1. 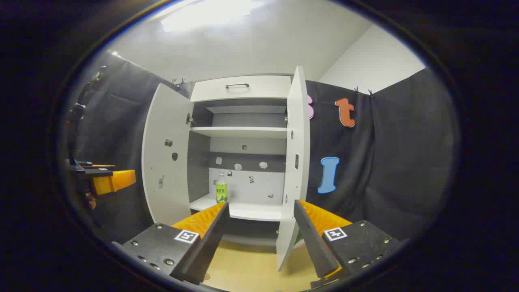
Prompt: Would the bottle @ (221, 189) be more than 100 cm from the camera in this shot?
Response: no

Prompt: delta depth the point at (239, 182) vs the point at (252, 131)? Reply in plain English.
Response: It's 19.6 cm deeper.

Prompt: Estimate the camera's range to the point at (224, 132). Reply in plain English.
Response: Somewhere near 63.8 cm.

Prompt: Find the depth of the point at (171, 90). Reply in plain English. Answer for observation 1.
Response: I'd say 38.3 cm.

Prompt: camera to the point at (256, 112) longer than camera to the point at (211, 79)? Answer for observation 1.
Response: yes

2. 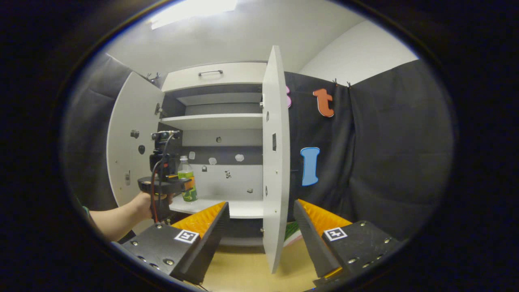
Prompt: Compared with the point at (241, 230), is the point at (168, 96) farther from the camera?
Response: no

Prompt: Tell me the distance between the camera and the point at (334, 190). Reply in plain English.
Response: That's 90.6 cm.

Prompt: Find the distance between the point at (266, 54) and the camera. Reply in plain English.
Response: Maybe 157.0 cm.

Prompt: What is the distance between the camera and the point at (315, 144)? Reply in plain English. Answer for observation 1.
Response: 86.7 cm from the camera.

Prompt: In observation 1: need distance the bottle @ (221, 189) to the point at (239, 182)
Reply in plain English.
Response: Somewhere around 16.8 cm.

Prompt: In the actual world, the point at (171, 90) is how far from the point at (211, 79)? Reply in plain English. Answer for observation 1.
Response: It's about 26.6 cm.

